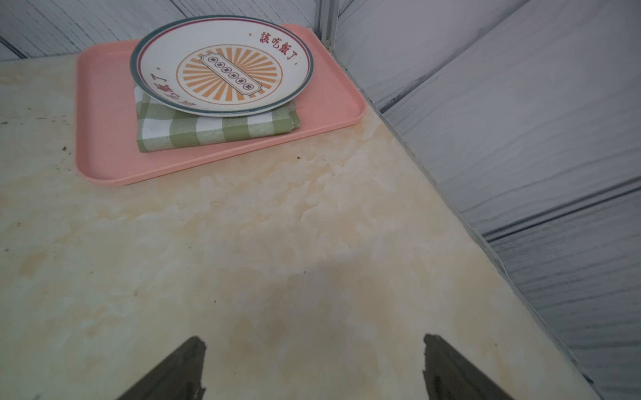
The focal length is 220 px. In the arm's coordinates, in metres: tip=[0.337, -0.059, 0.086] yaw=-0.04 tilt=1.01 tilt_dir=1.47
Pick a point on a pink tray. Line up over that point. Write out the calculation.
Pink tray: at (104, 145)
Going straight down, the gripper lands at: (307, 343)
Gap right in the image ≈ -0.205 m
Gap up in the image ≈ 0.157 m
Image right, in the arm's axes = (cos(yaw), sin(yaw)) = (cos(-0.04), sin(-0.04)) = (0.999, -0.040)
Image up, in the arm's axes = (-sin(yaw), cos(yaw)) = (0.040, 0.999)
Move = gap right × image right + gap up × image up = -0.205 × (0.999, -0.040) + 0.157 × (0.040, 0.999) = (-0.199, 0.165) m
New position = tip + move = (0.337, -0.059) + (-0.199, 0.165) = (0.138, 0.106) m
Length of the move = √((-0.199)² + 0.165²) = 0.259 m
Already lined up (within 0.02 m)? 0.259 ≥ 0.02, so no
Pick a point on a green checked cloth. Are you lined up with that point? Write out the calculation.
Green checked cloth: at (207, 127)
Going straight down, the gripper lands at: (307, 343)
Gap right in the image ≈ -0.103 m
Gap up in the image ≈ 0.170 m
Image right, in the arm's axes = (cos(yaw), sin(yaw)) = (cos(-0.04), sin(-0.04)) = (0.999, -0.040)
Image up, in the arm's axes = (-sin(yaw), cos(yaw)) = (0.040, 0.999)
Move = gap right × image right + gap up × image up = -0.103 × (0.999, -0.040) + 0.170 × (0.040, 0.999) = (-0.096, 0.174) m
New position = tip + move = (0.337, -0.059) + (-0.096, 0.174) = (0.241, 0.115) m
Length of the move = √((-0.096)² + 0.174²) = 0.199 m
Lined up (within 0.02 m)? 0.199 ≥ 0.02, so no
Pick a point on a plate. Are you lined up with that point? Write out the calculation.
Plate: at (222, 64)
Going straight down, the gripper lands at: (307, 343)
Gap right in the image ≈ -0.111 m
Gap up in the image ≈ 0.273 m
Image right, in the arm's axes = (cos(yaw), sin(yaw)) = (cos(-0.04), sin(-0.04)) = (0.999, -0.040)
Image up, in the arm's axes = (-sin(yaw), cos(yaw)) = (0.040, 0.999)
Move = gap right × image right + gap up × image up = -0.111 × (0.999, -0.040) + 0.273 × (0.040, 0.999) = (-0.100, 0.277) m
New position = tip + move = (0.337, -0.059) + (-0.100, 0.277) = (0.237, 0.218) m
Length of the move = √((-0.100)² + 0.277²) = 0.294 m
Lined up (within 0.02 m)? 0.294 ≥ 0.02, so no
